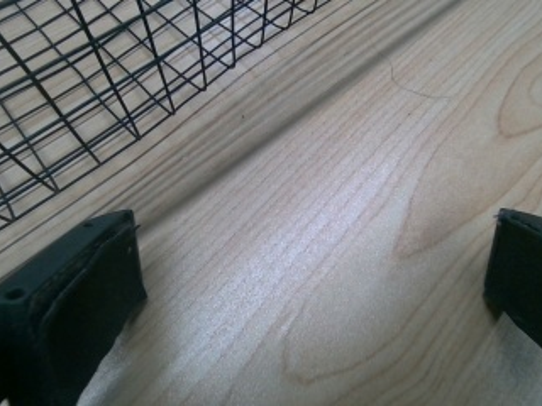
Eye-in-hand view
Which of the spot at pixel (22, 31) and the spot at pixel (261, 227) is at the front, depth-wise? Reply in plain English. The spot at pixel (261, 227) is in front.
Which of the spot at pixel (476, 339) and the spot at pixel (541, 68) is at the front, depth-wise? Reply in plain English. The spot at pixel (476, 339) is in front.
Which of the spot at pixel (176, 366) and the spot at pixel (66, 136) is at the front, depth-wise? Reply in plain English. The spot at pixel (176, 366) is in front.
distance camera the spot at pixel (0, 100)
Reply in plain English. 5.1 inches.
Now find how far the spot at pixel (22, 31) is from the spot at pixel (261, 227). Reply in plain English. Approximately 5.0 inches.
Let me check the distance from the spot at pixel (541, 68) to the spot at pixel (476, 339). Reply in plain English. That's roughly 4.2 inches.
